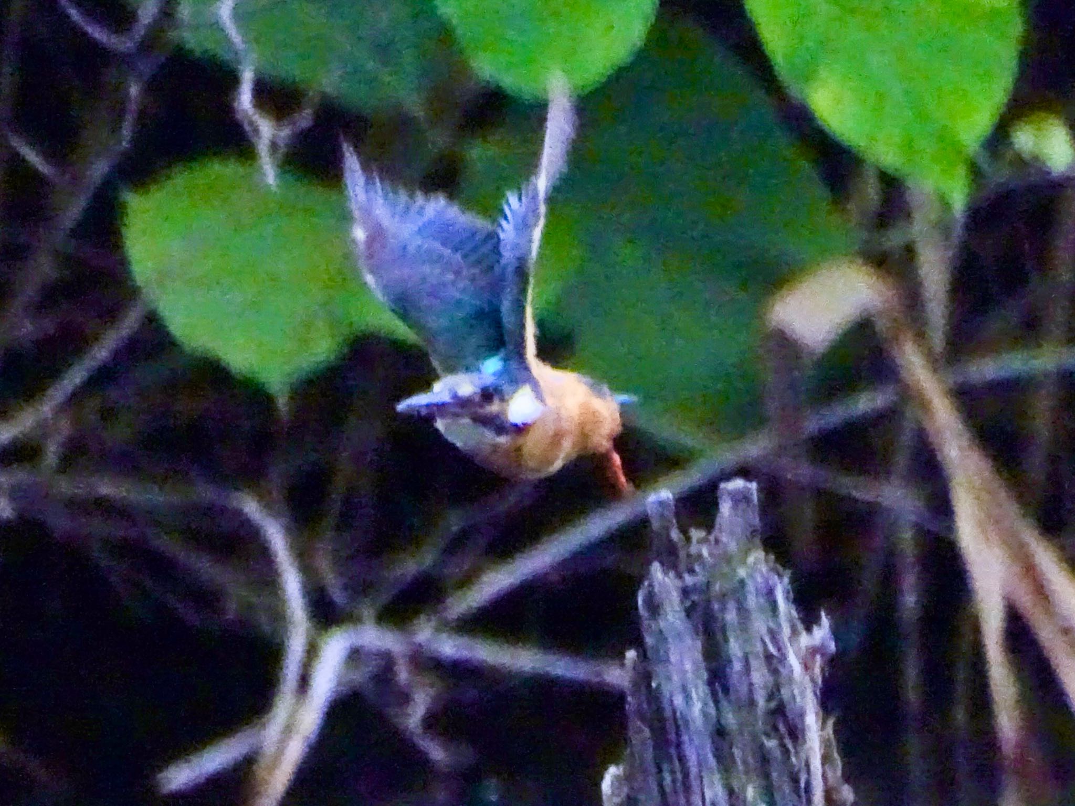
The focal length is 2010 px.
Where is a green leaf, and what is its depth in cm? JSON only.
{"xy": [671, 229], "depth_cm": 66.9}
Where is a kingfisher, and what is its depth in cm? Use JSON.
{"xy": [485, 317], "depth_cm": 56.1}
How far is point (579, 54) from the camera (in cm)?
56.8
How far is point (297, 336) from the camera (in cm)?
64.2
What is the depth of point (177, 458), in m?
0.796
